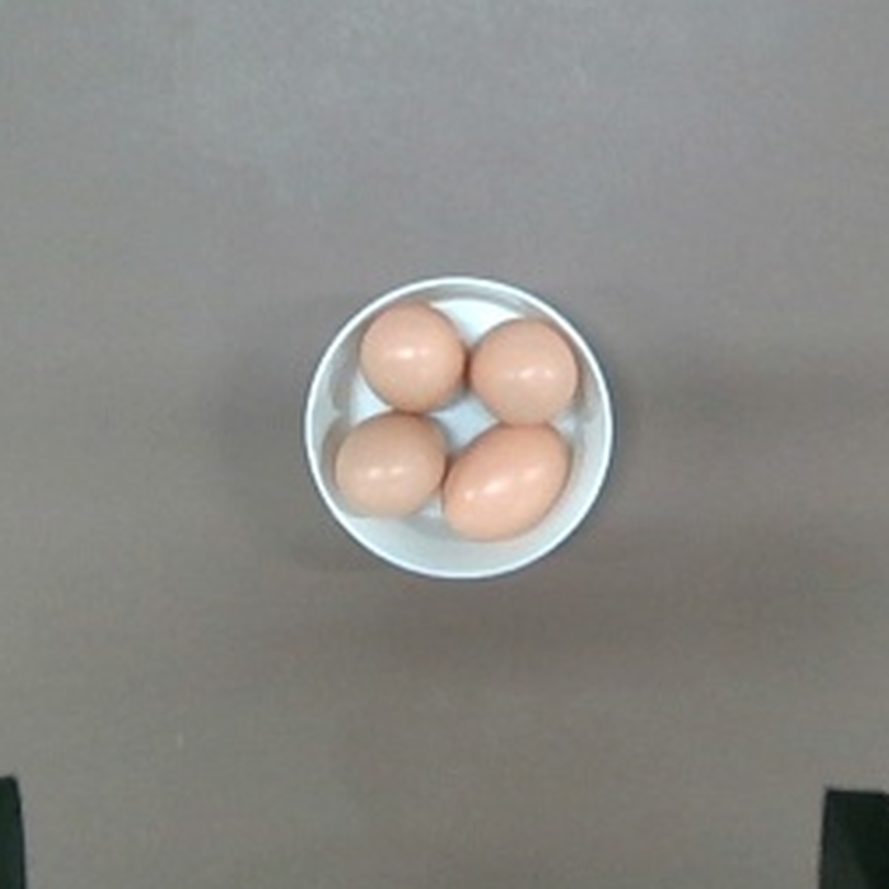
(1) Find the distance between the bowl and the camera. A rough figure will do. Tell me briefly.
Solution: Somewhere near 54 cm.
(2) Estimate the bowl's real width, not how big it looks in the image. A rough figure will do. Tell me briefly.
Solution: Approximately 12 cm.
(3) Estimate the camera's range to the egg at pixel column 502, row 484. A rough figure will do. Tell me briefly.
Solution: It's 53 cm away.
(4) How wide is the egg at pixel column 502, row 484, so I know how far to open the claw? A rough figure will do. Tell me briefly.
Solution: Approximately 5 cm.
